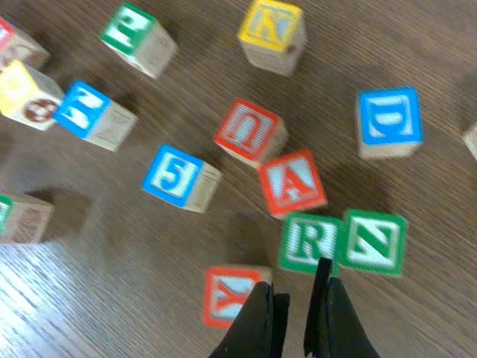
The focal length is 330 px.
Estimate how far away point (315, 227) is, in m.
0.170
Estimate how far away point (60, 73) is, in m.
0.252
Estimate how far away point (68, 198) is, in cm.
23.2
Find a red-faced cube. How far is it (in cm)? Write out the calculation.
Location: (292, 187)
Endpoints: (281, 156), (300, 209)
Size in the image = √((300 − 281)² + (209 − 156)²) = 56 px
True size ≈ 3.1 cm
Distance from the camera = focal length × true size / size in the image = 330 × 3.1 / 56 = 18.3 cm
